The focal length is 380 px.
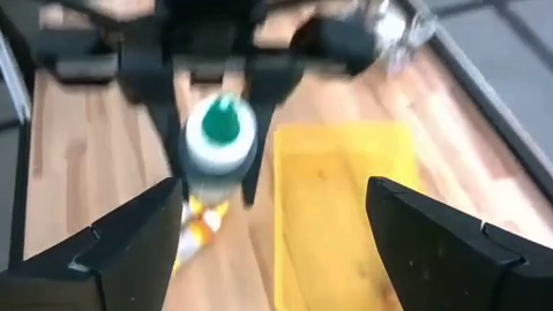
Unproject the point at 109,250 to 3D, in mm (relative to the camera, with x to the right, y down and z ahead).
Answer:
(-29, 16, 63)

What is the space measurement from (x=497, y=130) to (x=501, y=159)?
0.163 ft

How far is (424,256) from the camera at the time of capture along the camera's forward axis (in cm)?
8.7

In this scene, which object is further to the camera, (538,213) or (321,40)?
(538,213)

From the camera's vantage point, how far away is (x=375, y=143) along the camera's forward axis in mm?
576

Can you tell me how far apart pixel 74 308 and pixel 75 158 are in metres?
0.62

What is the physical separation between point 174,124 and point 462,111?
557 mm

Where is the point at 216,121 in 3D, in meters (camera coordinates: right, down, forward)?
(-0.023, -0.013, 0.138)

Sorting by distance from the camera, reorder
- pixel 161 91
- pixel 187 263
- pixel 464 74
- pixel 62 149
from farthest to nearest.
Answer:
pixel 464 74 > pixel 62 149 > pixel 187 263 > pixel 161 91

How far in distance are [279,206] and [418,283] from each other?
0.45 metres

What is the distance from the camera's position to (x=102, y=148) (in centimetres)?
59.6

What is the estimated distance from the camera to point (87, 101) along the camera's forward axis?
2.110ft

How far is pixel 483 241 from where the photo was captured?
7.4 cm

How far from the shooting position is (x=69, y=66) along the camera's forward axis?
0.603 feet

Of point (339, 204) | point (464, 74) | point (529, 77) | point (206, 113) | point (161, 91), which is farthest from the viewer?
point (529, 77)

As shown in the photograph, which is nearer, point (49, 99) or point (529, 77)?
point (49, 99)

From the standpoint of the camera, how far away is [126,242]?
6.7 cm

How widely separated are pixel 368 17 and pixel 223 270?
1.562 feet

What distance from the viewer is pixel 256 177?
0.20 metres

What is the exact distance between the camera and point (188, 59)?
20.1cm

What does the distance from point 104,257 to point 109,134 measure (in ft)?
1.99

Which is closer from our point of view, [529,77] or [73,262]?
[73,262]

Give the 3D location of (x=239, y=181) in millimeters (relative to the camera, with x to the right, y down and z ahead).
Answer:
(-17, 11, 169)
